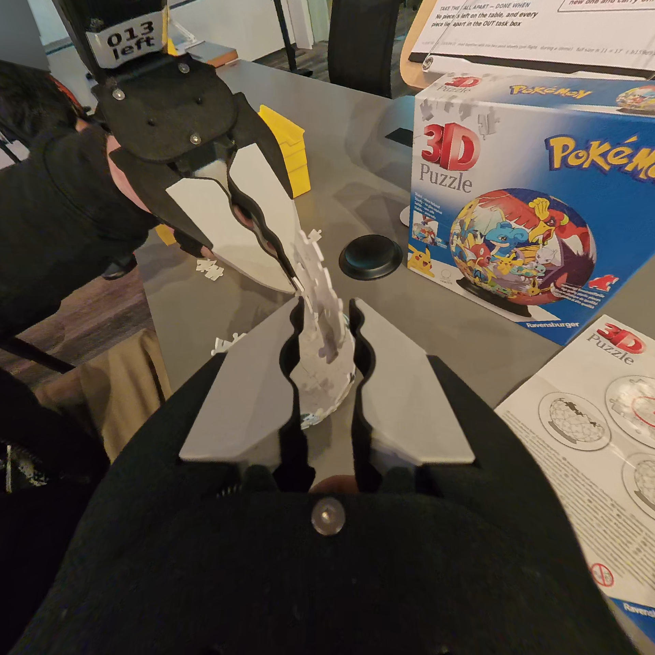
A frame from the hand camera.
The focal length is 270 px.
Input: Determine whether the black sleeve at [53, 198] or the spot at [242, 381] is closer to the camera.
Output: spot at [242, 381]
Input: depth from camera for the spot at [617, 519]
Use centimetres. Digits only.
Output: 19.8
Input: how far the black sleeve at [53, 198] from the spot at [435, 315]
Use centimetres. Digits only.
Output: 38.2
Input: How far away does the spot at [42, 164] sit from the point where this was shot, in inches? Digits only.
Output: 8.8
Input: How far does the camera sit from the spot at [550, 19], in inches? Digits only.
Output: 9.2
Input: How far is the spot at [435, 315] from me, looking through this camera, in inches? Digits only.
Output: 12.8
